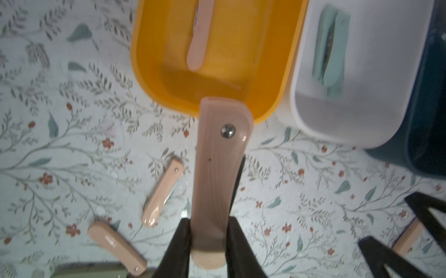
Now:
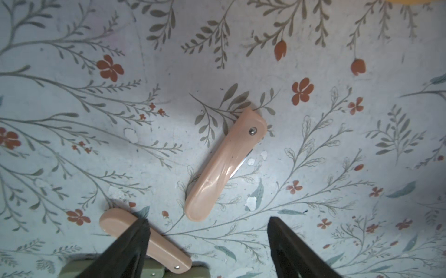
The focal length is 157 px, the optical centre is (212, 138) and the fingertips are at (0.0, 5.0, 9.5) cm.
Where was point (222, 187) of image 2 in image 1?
[165, 204]
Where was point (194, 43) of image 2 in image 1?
[147, 132]
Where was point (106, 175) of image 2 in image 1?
[96, 198]
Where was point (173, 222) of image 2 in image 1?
[135, 231]
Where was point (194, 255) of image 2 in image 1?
[149, 261]
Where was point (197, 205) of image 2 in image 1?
[149, 215]
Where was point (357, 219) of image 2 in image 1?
[255, 224]
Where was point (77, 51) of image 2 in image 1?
[93, 136]
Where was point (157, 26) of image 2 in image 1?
[130, 126]
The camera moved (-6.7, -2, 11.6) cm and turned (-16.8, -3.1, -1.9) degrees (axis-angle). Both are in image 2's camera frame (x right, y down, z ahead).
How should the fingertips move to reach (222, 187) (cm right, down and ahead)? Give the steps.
Match in image 1: (165, 204)
Lens distortion: small
With the camera's turn undone = (165, 204) rotated by (16.8, 3.1, 1.9) degrees = (176, 153)
Disparity in x = 176 - 222 = -46 px
Pixels from centre = 176 - 212 = -36 px
Depth = (focal length × move right - pixels from centre × move ahead) / disparity = (157 × (-6.7) - (-36) × 11.6) / (-46) = (-1051.9 - (-417.6)) / (-46) = -634.3 / (-46) = 13.8 cm
Right of the camera ≈ 0.9 cm
Down from the camera ≈ 4.1 cm
Offset = (right, down, depth) - fingertips = (0.9, 4.1, 13.8) - (0.0, 5.0, 9.5) = (0.9, -0.9, 4.3) cm
Would the fingertips close on that exact spot? no
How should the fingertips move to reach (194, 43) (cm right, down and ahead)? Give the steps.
Match in image 1: (147, 132)
Lens distortion: small
With the camera's turn undone = (147, 132) rotated by (16.8, 3.1, 1.9) degrees = (154, 82)
Disparity in x = 154 - 194 = -40 px
Pixels from centre = 154 - 212 = -58 px
Depth = (focal length × move right - pixels from centre × move ahead) / disparity = (157 × (-6.7) - (-58) × 11.6) / (-40) = (-1051.9 - (-672.8)) / (-40) = -379.1 / (-40) = 9.5 cm
Right of the camera ≈ -1.0 cm
Down from the camera ≈ -5.4 cm
Offset = (right, down, depth) - fingertips = (-1.0, -5.4, 9.5) - (0.0, 5.0, 9.5) = (-1.0, -10.4, 0.0) cm
Would the fingertips close on that exact spot? no
